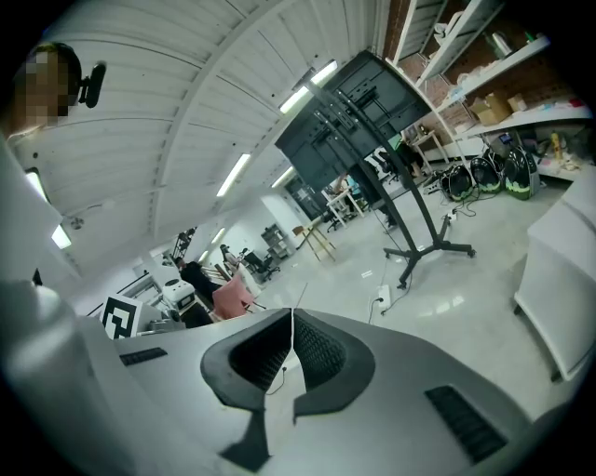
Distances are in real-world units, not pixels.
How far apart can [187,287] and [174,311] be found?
1538mm

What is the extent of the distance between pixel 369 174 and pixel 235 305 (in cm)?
239.9

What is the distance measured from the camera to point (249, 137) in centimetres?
249.1

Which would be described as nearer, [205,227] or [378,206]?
[378,206]

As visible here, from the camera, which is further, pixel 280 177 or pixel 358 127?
pixel 280 177

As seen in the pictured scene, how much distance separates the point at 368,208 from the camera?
134.56 inches

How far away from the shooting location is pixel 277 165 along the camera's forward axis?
14.750 feet

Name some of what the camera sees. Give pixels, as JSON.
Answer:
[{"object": "dark screens", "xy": [354, 112]}]

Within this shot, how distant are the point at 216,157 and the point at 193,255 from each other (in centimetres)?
412.8

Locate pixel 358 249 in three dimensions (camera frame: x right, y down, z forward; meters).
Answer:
(0.963, 0.165, 2.028)

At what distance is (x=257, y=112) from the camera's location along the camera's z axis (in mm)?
1996

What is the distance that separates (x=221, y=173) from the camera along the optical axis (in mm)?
2919

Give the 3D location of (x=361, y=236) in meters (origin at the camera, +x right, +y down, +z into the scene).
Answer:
(1.179, -0.038, 2.335)

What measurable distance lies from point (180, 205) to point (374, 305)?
398.0cm

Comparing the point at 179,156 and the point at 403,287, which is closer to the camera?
the point at 403,287

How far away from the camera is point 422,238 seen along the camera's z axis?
1171mm

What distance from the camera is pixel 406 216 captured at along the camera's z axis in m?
1.779

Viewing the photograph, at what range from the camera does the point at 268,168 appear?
4.301m
